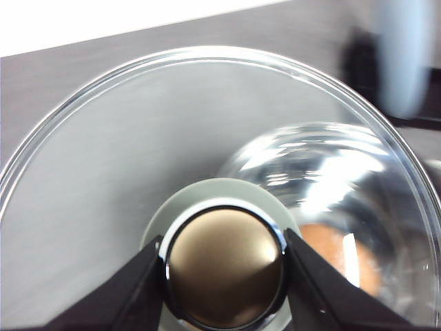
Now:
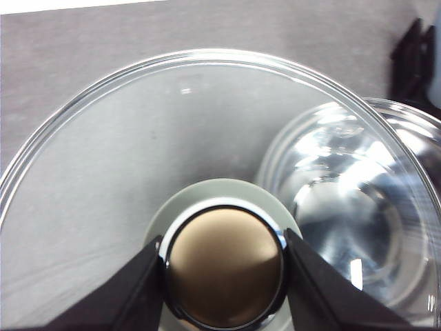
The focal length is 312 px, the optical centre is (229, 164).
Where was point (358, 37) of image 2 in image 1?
[309, 52]
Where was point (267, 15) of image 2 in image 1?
[215, 40]
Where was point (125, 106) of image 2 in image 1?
[71, 152]
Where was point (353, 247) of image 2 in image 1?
hidden
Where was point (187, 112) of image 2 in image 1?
[138, 150]
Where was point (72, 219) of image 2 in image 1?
[18, 286]
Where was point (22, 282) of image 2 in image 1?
out of view
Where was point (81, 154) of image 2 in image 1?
[25, 211]
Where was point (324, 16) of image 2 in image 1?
[273, 35]
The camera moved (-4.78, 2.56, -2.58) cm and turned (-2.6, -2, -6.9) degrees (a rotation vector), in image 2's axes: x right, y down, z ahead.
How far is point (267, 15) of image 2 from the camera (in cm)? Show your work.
In image 1: (215, 40)
Lens distortion: small
Without the rotation = (215, 40) rotated by (2.6, 2, 6.9) degrees = (242, 23)
Disparity in x = 242 - 267 = -25 px
Pixels from centre = 242 - 229 = 13 px
Depth = (focal length * move right - pixels from centre * move ahead) / disparity = (312 * (-4.78) - 13 * (-2.58)) / (-25) = (-1491.36 - (-33.54)) / (-25) = -1457.82 / (-25) = 58.3 cm
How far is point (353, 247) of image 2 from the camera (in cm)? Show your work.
In image 1: hidden, so can't triangulate
Depth by eye ≈ 37.9 cm
